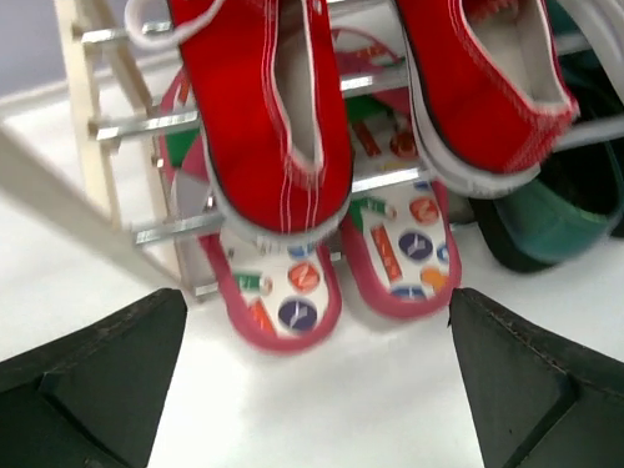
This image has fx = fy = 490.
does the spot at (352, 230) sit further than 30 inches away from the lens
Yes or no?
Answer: No
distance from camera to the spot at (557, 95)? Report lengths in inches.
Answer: The camera is 7.1 inches from the spot at (557, 95).
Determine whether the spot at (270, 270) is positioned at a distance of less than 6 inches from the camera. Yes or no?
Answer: No
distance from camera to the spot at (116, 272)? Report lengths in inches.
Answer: It's about 16.3 inches away.
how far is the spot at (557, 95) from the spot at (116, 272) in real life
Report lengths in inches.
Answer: Around 14.1 inches.
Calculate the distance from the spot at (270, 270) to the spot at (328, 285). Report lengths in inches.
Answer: Around 1.7 inches, point to point.
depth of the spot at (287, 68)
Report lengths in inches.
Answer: Roughly 7.5 inches.
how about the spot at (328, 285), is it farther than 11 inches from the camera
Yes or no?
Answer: Yes
